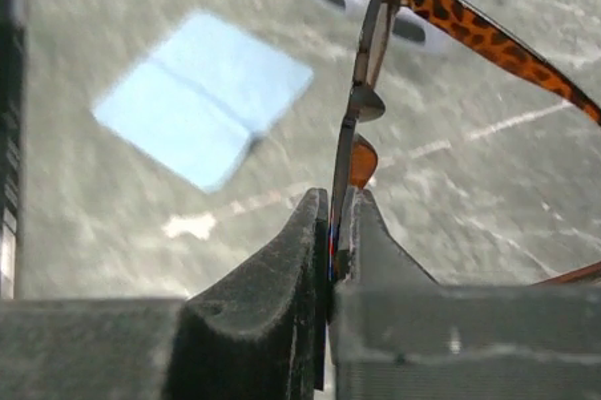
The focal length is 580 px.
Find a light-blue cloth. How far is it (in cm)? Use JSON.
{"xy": [200, 100], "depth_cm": 46.5}
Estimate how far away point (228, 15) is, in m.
0.513
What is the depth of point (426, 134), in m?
0.429
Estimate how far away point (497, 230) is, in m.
0.385
